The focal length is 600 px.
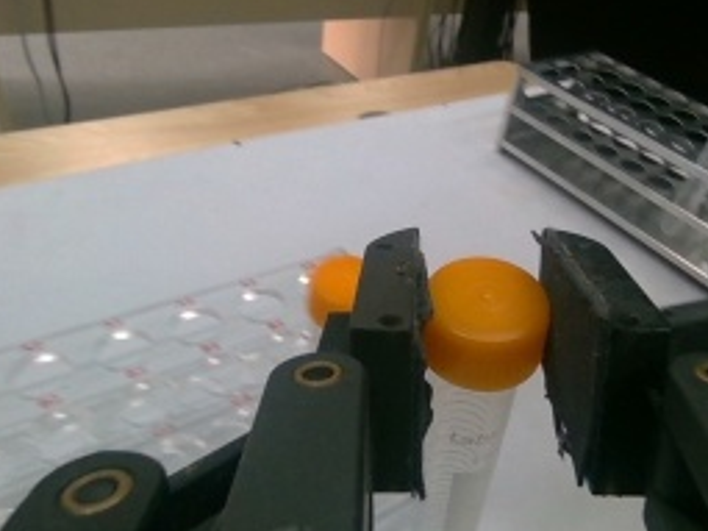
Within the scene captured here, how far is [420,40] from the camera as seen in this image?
1.849 metres

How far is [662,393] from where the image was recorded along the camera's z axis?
0.237 ft

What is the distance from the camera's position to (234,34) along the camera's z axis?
245.8 centimetres

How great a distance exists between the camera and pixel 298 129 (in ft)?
1.550

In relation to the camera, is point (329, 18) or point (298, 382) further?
point (329, 18)

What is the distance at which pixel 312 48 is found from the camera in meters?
2.455

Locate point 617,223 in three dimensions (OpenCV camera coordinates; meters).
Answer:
(0.185, -0.029, 0.405)

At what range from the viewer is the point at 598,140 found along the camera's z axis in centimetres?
42.4

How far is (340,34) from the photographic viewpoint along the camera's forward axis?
231.3cm

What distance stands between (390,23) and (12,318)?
1.723m

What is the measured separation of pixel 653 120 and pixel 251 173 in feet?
0.905

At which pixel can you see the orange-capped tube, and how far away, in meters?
[484, 343], 0.090 meters

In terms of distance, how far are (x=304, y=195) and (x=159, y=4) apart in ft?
4.173

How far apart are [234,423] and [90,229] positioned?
0.217 m

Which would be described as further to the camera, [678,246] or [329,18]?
[329,18]

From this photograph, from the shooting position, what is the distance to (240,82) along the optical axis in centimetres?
213.2

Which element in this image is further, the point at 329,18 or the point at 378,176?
the point at 329,18

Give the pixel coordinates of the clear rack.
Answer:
(40, 398)

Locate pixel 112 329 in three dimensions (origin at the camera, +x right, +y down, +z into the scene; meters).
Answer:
(-0.079, 0.021, 0.209)
